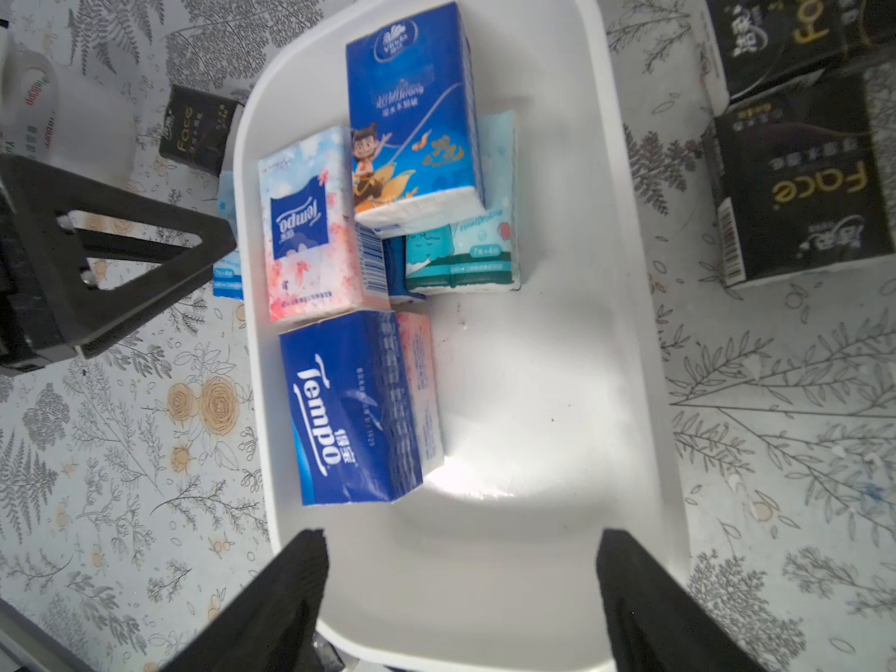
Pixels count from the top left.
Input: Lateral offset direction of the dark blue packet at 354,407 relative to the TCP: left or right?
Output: I'm going with left.
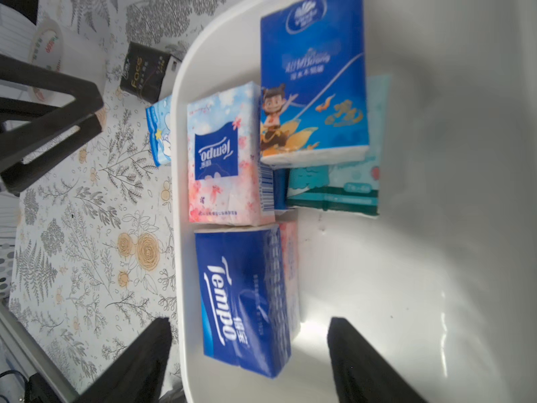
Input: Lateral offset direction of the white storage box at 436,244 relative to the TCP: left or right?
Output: I'm going with right.
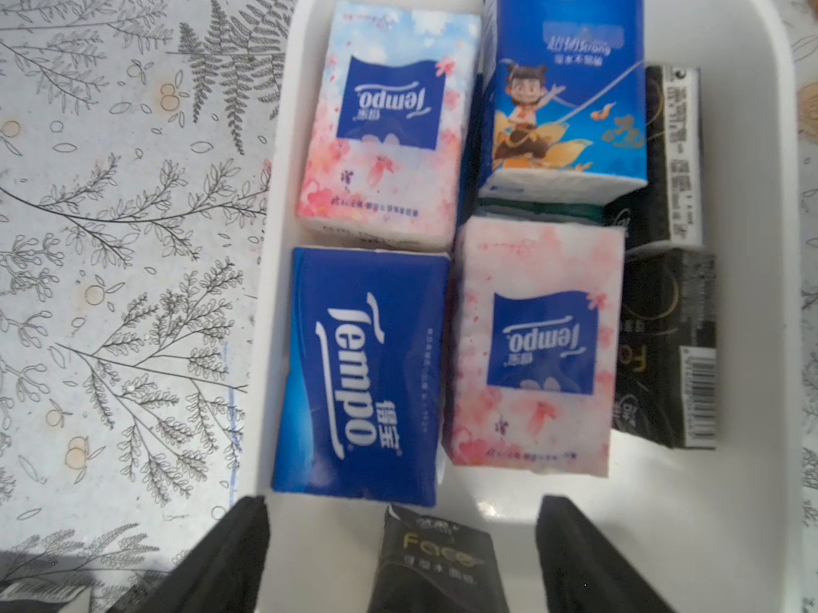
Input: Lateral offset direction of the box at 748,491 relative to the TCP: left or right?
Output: I'm going with right.
